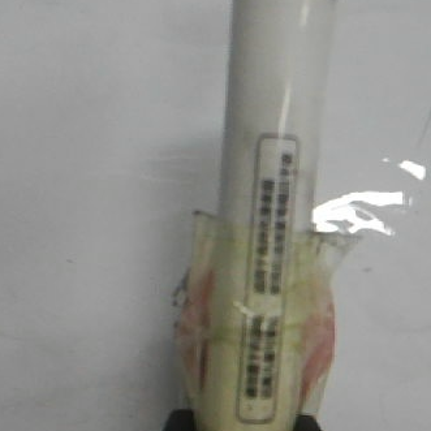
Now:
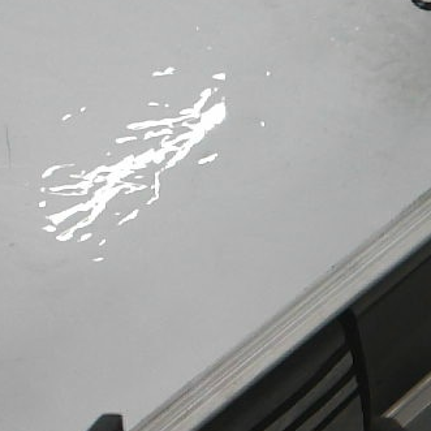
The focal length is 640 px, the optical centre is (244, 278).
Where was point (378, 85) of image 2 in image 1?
out of view
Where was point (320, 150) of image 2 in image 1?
out of view
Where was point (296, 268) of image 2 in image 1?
out of view
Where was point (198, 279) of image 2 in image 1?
out of view
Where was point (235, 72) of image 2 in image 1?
out of view
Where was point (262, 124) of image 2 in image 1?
out of view
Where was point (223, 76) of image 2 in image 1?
out of view
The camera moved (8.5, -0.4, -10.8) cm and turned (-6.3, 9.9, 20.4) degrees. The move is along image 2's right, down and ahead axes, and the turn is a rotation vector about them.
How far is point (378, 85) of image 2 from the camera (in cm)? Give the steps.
Match in image 1: out of view, so can't triangulate
Depth by eye ≈ 30.4 cm
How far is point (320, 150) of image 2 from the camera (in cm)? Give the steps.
Match in image 1: out of view, so can't triangulate
Depth by eye ≈ 29.8 cm
